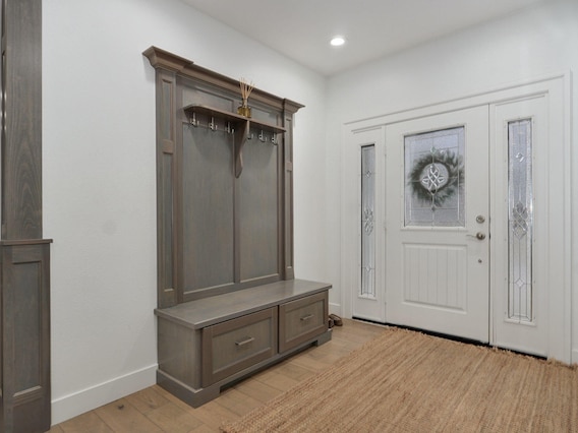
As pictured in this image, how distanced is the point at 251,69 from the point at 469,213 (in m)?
2.37

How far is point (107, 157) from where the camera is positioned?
2143mm

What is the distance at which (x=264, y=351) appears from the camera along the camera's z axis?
2.52 m

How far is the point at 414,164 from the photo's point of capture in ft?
11.2

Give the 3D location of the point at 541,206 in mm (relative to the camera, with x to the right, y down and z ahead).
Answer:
(1992, -76, 2738)

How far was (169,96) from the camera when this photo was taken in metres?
2.43

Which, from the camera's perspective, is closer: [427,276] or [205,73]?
[205,73]

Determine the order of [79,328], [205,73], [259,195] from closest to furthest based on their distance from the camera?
[79,328] → [205,73] → [259,195]

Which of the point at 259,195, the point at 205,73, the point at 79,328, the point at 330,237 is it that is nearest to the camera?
the point at 79,328

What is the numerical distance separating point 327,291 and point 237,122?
171cm

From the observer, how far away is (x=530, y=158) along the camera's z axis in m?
2.81

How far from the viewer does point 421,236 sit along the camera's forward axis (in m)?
3.37

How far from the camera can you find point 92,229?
6.82ft

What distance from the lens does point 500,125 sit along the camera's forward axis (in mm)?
2942

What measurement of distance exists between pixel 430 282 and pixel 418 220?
1.99ft

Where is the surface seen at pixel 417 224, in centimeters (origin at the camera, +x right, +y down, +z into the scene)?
(127, 8, 340)

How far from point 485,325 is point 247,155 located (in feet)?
8.42

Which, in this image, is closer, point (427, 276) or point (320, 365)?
point (320, 365)

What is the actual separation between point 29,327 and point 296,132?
2.76m

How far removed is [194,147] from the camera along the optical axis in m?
2.63

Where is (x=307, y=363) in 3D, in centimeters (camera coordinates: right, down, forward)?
(15, 115, 270)

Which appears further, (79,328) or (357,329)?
(357,329)

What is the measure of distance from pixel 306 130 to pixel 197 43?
1467 millimetres
